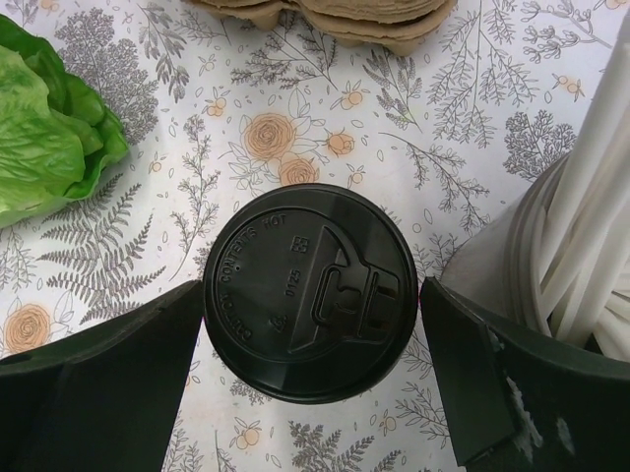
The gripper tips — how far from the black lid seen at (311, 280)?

about 0.4 cm

